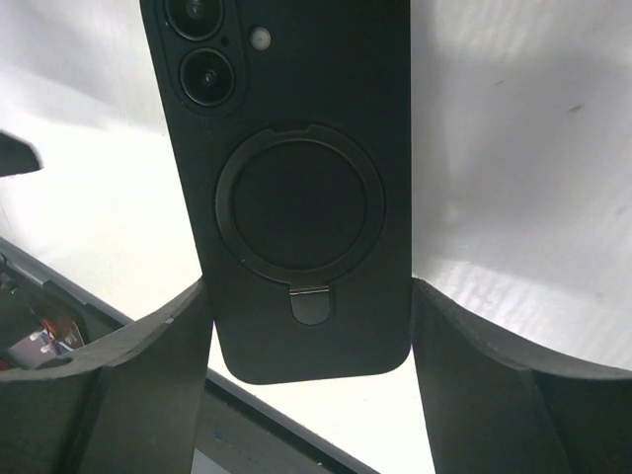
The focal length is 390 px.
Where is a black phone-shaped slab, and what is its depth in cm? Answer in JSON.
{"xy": [286, 93], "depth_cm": 10.9}
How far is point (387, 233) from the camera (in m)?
0.130
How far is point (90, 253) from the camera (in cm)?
32.7
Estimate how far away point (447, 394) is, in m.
0.105
